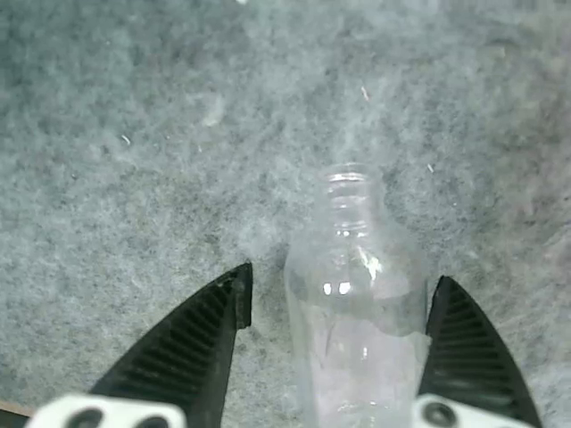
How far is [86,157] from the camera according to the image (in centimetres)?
12.7

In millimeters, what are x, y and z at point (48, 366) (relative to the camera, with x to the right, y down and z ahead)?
(-97, 60, 159)

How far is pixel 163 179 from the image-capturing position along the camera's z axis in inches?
5.13

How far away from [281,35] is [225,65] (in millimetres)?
18

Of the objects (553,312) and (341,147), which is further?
(553,312)

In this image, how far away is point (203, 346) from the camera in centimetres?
9.6

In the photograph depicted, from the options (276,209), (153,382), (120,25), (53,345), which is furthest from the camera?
(53,345)

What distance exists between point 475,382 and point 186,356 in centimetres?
6.2

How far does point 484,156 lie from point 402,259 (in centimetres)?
4.3

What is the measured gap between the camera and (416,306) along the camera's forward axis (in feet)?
0.459

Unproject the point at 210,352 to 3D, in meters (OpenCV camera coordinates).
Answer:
(-0.020, 0.032, 0.095)

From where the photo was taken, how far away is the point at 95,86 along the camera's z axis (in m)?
0.119

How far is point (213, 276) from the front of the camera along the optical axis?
0.476 ft

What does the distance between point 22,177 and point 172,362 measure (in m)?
0.085

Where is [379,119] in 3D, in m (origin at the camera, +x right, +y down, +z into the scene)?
(0.027, -0.030, 0.125)

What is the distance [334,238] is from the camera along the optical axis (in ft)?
0.435

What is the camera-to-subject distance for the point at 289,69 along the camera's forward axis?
11.8 centimetres

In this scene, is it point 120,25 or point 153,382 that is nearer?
point 153,382

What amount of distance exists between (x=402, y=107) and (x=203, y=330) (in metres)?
0.087

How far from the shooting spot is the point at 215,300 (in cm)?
11.2

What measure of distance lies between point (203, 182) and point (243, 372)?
3.22 inches

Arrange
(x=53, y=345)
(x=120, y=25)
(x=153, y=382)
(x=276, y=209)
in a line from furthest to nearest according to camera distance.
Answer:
(x=53, y=345), (x=276, y=209), (x=120, y=25), (x=153, y=382)

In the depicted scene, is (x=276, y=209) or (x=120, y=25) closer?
(x=120, y=25)
